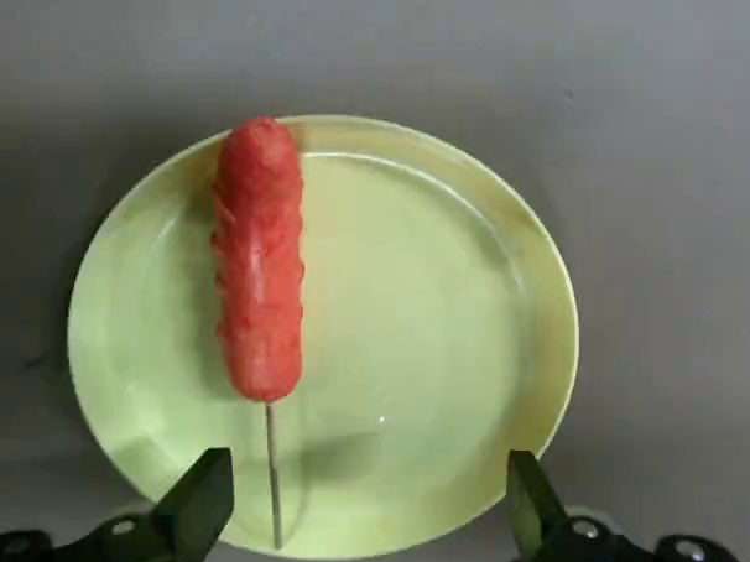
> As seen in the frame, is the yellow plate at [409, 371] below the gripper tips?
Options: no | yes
no
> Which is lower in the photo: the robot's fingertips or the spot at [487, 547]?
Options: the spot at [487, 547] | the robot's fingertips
the spot at [487, 547]
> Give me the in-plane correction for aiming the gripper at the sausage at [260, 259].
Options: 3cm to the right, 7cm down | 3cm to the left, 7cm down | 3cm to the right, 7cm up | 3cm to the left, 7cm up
3cm to the left, 7cm up
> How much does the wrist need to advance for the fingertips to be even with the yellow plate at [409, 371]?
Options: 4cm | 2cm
4cm
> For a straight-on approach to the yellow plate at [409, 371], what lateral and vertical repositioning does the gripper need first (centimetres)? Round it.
1cm to the right, 2cm up.
